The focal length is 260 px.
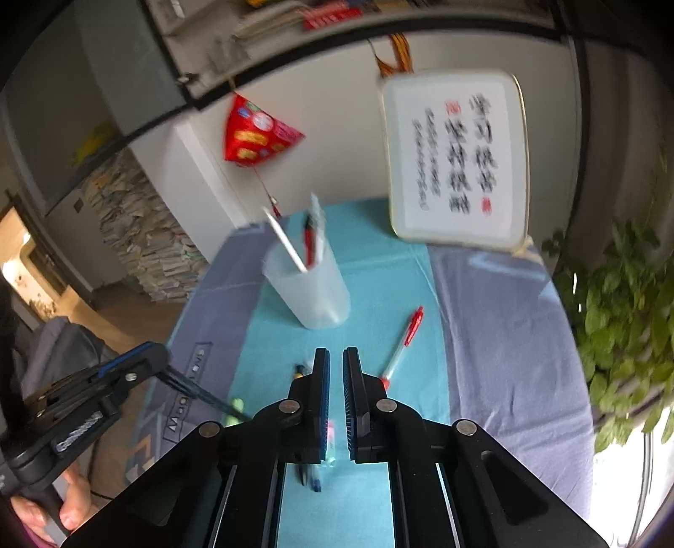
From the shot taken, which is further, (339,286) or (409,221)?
(409,221)

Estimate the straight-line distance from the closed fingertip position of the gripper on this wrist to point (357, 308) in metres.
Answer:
0.189

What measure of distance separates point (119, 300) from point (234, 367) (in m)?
2.498

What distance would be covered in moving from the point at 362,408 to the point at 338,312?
0.719ft

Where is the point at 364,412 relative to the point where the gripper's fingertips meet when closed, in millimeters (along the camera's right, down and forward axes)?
(8, 3, -53)

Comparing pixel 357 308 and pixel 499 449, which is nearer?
pixel 499 449

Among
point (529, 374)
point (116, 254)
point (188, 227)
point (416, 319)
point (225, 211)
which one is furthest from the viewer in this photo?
point (116, 254)

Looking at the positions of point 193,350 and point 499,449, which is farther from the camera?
point 193,350

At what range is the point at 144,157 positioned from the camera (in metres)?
0.587

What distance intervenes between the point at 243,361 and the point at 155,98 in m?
0.694

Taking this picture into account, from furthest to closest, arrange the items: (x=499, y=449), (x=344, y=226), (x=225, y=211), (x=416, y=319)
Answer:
1. (x=225, y=211)
2. (x=344, y=226)
3. (x=416, y=319)
4. (x=499, y=449)

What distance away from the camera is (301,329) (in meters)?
0.322

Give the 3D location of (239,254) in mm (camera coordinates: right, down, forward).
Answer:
(-190, -67, 493)

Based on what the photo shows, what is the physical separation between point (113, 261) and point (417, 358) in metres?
2.700

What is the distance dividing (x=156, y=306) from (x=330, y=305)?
5.803ft

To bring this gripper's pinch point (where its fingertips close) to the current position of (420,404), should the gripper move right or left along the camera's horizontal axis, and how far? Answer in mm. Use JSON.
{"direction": "right", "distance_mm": 78}

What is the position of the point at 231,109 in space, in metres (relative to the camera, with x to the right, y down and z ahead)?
(-0.252, -0.436, 0.487)

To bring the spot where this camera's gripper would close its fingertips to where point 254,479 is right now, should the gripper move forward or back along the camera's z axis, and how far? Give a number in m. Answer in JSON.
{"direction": "back", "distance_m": 0.081}

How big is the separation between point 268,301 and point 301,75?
0.523m

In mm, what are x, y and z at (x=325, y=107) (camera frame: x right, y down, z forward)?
(-22, -432, 514)

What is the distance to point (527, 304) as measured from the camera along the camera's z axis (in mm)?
234

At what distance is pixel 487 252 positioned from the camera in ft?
0.988

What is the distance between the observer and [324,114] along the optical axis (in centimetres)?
52.7

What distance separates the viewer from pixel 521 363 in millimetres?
200

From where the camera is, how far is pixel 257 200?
2.499 ft

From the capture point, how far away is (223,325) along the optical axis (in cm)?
37.3

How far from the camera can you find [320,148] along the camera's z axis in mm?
602
